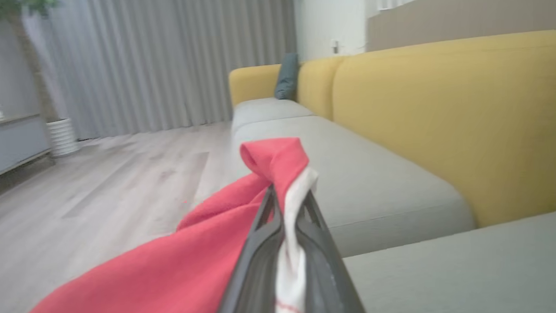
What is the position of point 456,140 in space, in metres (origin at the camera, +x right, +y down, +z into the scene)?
(0.456, -0.043, 0.633)

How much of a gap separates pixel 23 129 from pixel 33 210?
1.059 m

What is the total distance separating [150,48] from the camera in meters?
3.249

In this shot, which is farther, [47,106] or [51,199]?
[47,106]

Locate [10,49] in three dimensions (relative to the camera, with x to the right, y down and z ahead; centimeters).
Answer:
(-258.2, -103.7, 243.2)

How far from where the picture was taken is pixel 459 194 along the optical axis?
0.585 m

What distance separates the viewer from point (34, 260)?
1040 mm

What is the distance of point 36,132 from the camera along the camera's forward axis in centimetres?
227.3

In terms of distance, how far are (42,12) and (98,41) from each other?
82.2 cm

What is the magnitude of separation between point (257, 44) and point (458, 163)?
10.635ft

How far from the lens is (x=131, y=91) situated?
335.7cm

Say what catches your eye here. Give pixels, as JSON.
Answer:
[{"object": "red garment", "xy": [135, 292]}]

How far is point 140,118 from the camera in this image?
3465mm

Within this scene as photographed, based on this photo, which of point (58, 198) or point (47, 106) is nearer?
point (58, 198)

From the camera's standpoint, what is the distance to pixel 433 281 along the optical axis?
0.990 ft

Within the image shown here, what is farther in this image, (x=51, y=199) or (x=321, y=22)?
(x=321, y=22)

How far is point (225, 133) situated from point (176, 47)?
1.373 m

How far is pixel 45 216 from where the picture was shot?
141.5 centimetres
